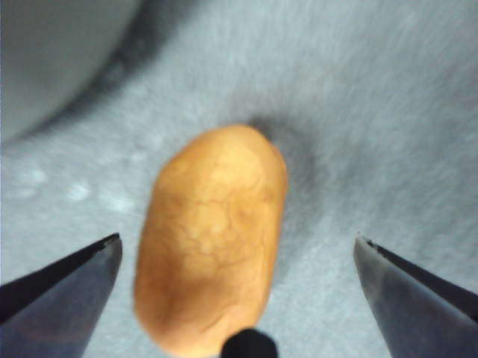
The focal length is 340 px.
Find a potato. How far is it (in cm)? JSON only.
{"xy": [212, 239], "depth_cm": 11.5}
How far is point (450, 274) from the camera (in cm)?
15.8
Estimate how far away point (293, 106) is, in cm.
16.6
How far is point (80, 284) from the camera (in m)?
0.099
